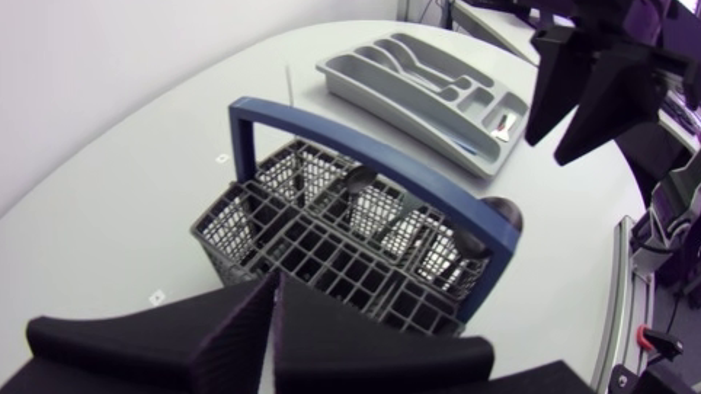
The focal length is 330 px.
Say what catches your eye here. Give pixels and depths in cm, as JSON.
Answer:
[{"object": "basket", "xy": [326, 227], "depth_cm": 26.1}]

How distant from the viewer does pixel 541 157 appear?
1.777ft

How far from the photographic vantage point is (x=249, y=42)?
74.5cm

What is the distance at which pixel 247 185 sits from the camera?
278 mm

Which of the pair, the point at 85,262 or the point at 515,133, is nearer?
the point at 85,262

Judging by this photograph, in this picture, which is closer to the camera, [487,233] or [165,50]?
[487,233]

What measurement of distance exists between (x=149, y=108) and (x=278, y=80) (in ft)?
0.883

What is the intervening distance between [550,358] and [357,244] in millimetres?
294

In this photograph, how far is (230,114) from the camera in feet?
0.741

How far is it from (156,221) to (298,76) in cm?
40.9

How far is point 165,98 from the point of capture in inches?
22.37

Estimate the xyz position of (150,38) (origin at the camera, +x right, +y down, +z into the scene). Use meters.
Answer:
(-0.380, -0.317, 0.505)

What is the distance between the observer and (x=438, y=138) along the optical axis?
47.6cm

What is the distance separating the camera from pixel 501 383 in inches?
1.53

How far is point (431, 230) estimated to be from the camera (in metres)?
0.269

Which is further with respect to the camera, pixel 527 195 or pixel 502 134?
pixel 502 134

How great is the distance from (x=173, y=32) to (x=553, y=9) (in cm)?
136.4

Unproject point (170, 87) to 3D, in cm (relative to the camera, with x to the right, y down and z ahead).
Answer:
(-38.3, -24.1, 61.3)
